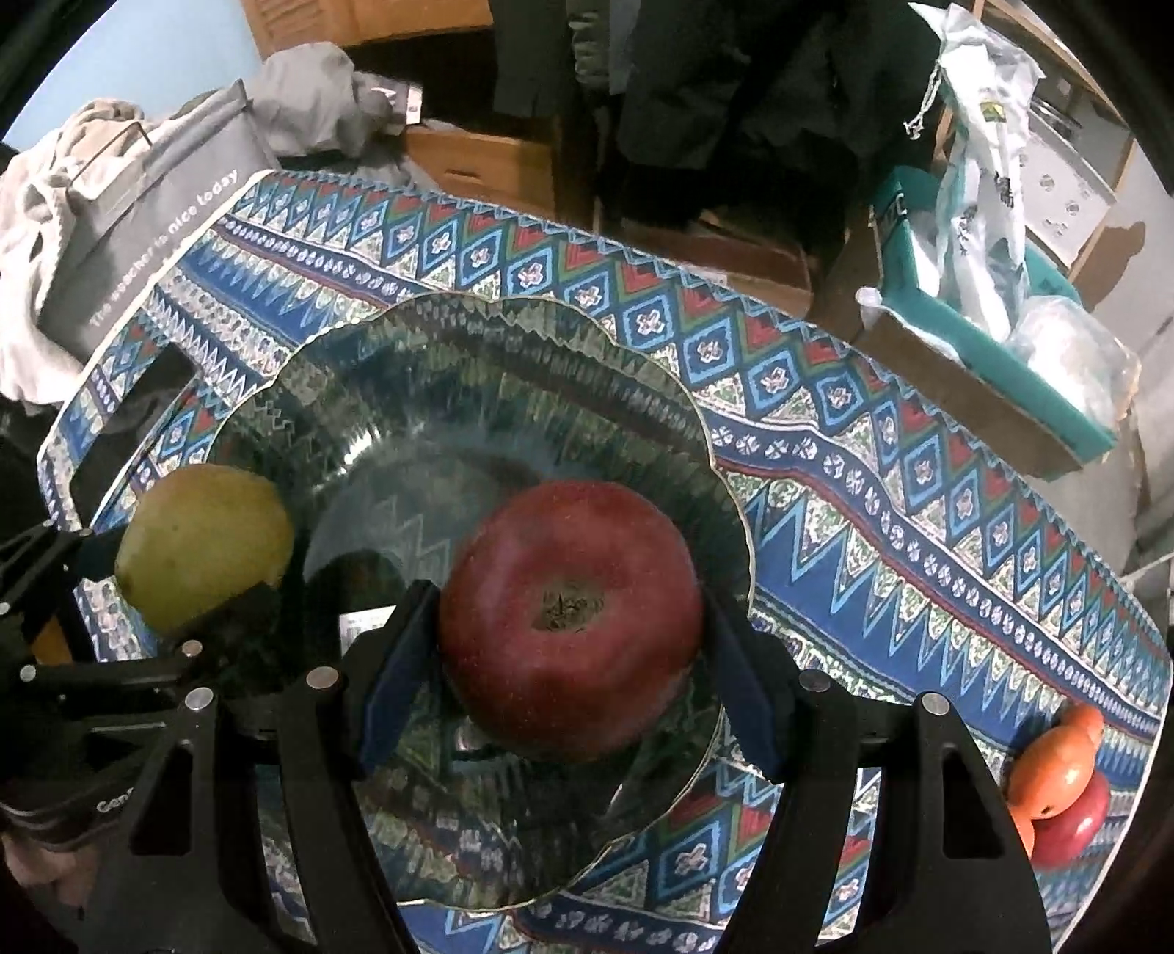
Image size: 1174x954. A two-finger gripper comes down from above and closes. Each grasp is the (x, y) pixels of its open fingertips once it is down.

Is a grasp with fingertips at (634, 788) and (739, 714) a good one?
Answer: No

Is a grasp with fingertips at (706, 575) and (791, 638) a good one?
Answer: No

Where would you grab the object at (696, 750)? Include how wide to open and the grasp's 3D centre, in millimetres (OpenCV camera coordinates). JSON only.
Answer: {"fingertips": [[630, 763], [699, 793]], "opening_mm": 31, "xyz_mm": [33, 102, 124]}

